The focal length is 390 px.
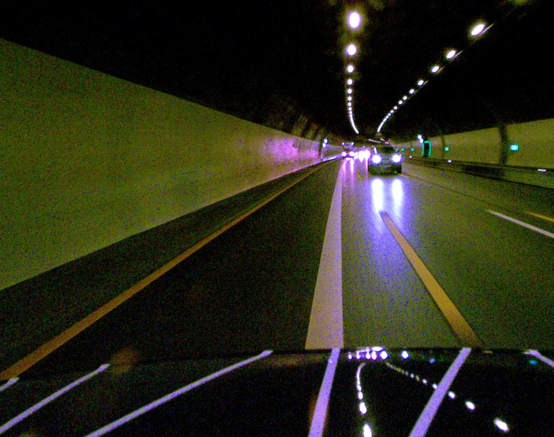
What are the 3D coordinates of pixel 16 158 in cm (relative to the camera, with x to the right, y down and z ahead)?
(-336, -84, 563)

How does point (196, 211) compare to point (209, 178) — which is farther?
point (209, 178)

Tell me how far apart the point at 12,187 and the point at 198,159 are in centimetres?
651

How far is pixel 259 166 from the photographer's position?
19.9 metres

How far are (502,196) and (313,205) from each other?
5.98 m

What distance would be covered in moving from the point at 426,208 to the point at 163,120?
6967mm

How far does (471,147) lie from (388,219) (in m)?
32.0

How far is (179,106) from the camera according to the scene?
9.92 m

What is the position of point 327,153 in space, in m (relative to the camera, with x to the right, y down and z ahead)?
(9.56, -11.91, 69.60)

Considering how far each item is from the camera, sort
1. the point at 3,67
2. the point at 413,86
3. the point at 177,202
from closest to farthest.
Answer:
the point at 3,67
the point at 177,202
the point at 413,86

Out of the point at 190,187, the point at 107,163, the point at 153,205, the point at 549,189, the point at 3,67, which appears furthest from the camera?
the point at 549,189

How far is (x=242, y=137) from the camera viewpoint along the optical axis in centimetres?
1648

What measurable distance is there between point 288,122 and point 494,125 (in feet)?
55.9

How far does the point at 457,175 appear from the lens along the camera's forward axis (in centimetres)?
1928

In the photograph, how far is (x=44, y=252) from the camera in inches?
240

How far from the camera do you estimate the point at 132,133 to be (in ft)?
27.2

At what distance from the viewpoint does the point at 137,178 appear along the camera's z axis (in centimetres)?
867

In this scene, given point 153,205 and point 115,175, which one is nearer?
point 115,175

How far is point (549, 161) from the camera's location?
2063 centimetres

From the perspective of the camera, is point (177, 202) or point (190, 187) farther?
point (190, 187)

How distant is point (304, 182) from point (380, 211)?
11.0 metres

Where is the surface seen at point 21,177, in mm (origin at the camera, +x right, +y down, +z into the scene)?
(-3354, -606, 5775)

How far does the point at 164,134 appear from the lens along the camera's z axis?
9.66 m
